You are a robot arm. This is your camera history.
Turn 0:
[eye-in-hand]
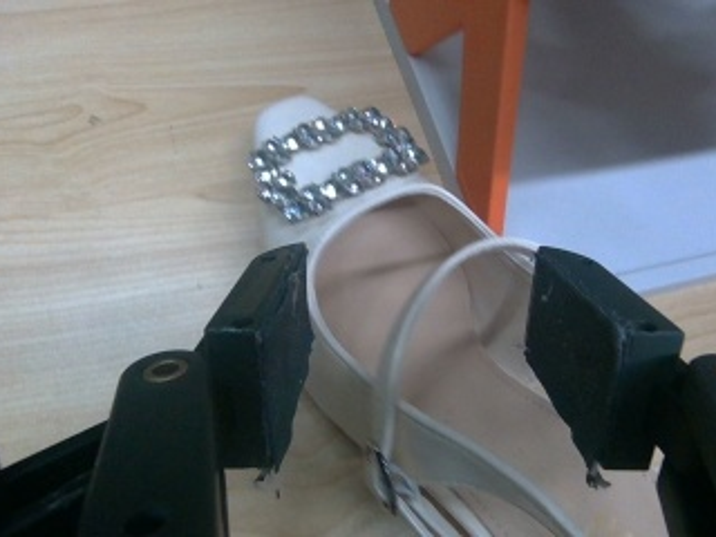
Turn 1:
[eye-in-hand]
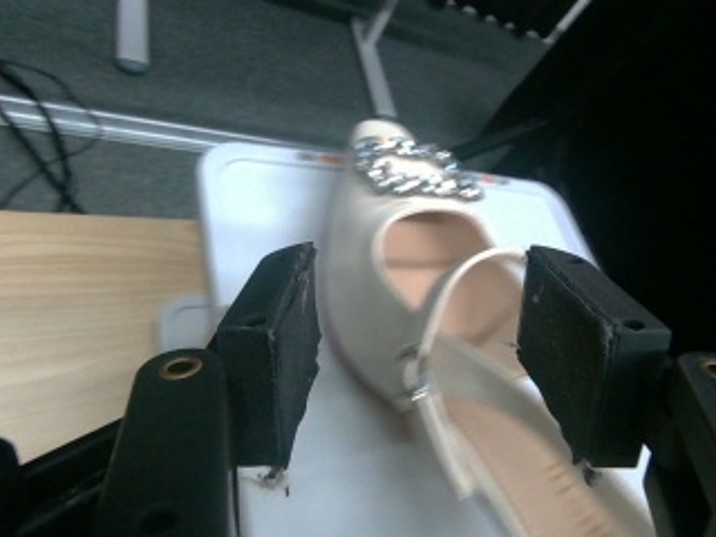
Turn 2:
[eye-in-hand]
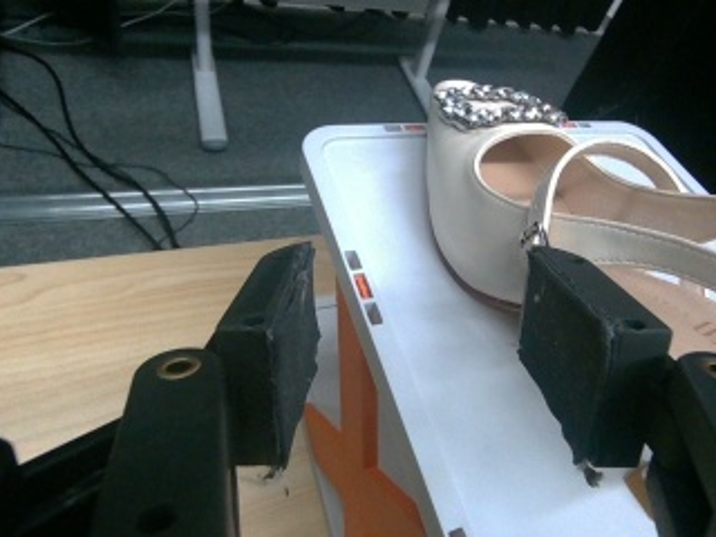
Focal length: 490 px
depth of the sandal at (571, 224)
Approximately 146 millimeters
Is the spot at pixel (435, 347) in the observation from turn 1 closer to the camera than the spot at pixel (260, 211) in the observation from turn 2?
Yes
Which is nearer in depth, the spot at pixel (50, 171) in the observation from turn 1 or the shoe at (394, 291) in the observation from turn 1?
The shoe at (394, 291) in the observation from turn 1
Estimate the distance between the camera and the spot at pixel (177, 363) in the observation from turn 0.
Approximately 72 millimeters
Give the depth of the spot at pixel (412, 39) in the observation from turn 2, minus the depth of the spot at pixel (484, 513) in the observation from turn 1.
1840 millimeters
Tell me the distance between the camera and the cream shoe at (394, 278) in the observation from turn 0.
Approximately 180 millimeters
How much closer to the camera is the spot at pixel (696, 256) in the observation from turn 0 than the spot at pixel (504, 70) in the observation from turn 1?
1915 millimeters
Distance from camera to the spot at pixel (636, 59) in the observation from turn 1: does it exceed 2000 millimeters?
No
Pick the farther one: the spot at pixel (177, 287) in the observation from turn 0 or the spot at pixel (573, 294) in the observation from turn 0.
The spot at pixel (177, 287) in the observation from turn 0
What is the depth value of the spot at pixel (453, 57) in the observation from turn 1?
Approximately 1984 millimeters
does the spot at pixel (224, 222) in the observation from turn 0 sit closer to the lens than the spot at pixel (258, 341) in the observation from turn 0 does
No
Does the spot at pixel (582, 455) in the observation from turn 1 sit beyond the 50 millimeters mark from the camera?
Yes
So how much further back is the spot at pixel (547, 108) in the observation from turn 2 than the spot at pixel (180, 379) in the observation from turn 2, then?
Approximately 150 millimeters
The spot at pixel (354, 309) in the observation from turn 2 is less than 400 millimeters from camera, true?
Yes
